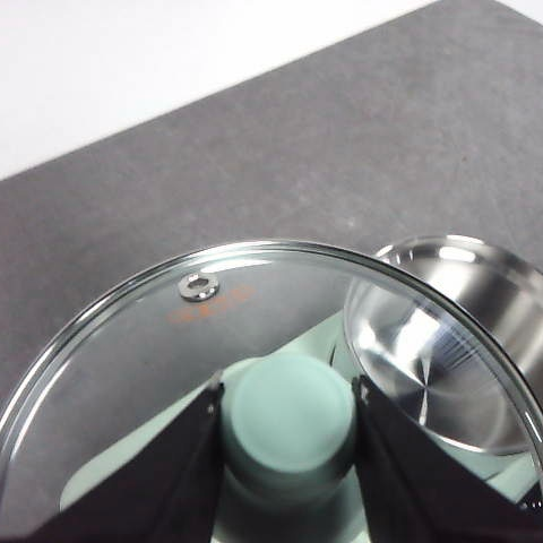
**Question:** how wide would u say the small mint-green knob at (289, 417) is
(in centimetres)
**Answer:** 2.7

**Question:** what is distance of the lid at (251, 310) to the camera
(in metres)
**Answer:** 0.175

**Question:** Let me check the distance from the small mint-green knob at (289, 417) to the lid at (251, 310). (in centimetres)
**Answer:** 7.2

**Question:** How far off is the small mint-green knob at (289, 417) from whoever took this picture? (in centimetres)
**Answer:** 10.6

